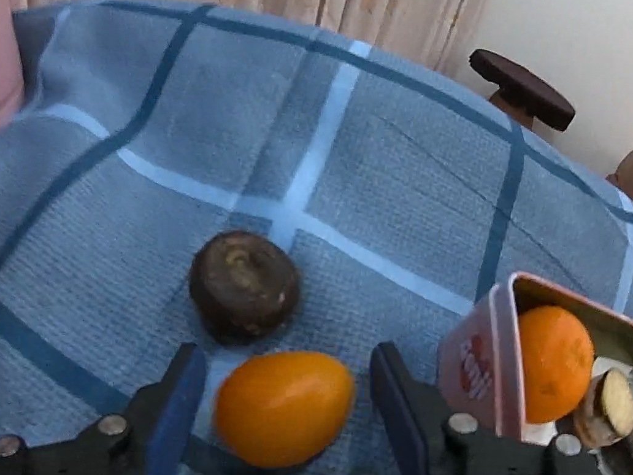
i wonder if the dark brown round fruit located at 244,288 is wider than 0.8 inches
A) Yes B) No
Answer: A) Yes
distance from the oval orange fruit located at 284,409 to the blue checked cloth located at 357,181?
A) 5 inches B) 8 inches
Answer: A) 5 inches
Depth reading at the blue checked cloth?
A) 7 inches B) 15 inches
Answer: A) 7 inches
Could you check which is nearer to the camera, the dark brown round fruit located at 244,288 or the pink tin?
A) the pink tin B) the dark brown round fruit
Answer: A) the pink tin
